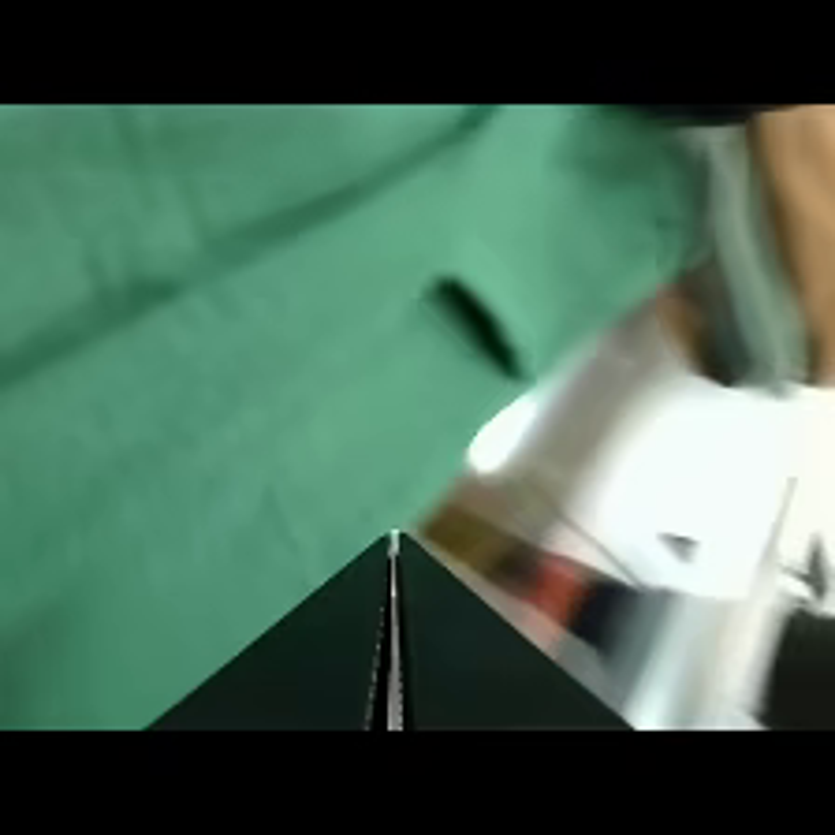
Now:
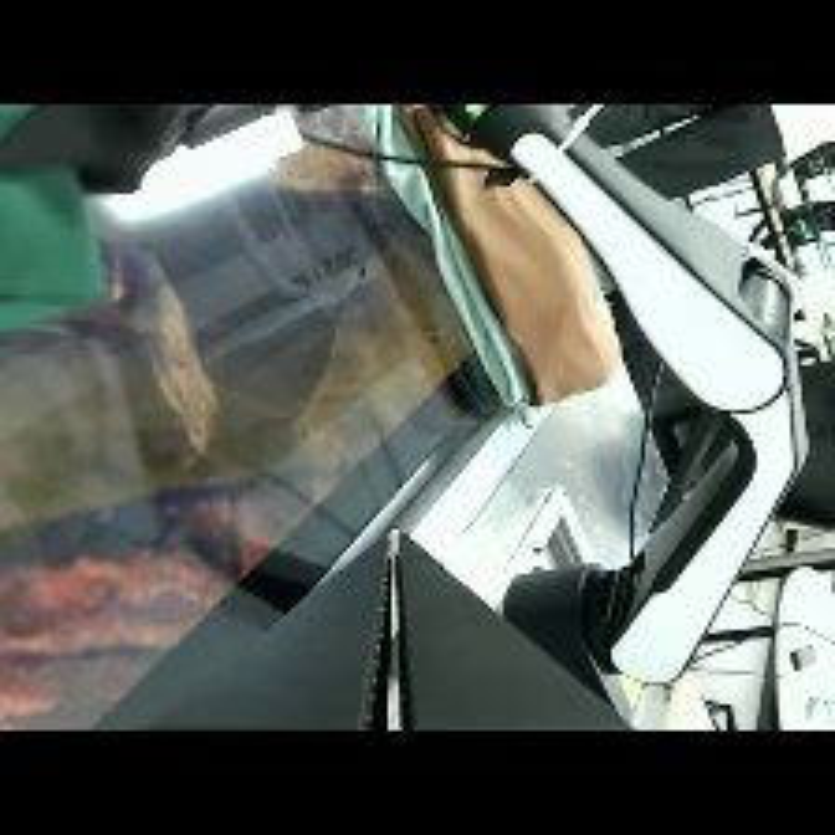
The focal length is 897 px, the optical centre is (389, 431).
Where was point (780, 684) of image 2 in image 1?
out of view
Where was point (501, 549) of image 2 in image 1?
[754, 577]
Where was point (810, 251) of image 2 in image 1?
out of view
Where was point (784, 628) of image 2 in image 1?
out of view
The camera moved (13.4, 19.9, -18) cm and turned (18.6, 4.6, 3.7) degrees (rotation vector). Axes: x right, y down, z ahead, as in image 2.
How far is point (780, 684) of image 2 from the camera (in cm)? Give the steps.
Match in image 1: out of view, so can't triangulate
Depth by eye ≈ 153.8 cm
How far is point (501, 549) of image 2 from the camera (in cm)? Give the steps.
Match in image 1: (754, 577)
Lens distortion: small
With the camera's turn undone = (754, 577) rotated by (-18.6, -4.6, -3.7) degrees = (726, 869)
Shift in y = 869 - 549 = 320 px
Pixels from centre = 869 - 431 = 438 px
Depth = (focal length × move down - pixels from centre × move ahead) / shift = (897 × 19.9 - 438 × (-18)) / 320 = (17850.3 - (-7884)) / 320 = 25734.3 / 320 = 80.4 cm
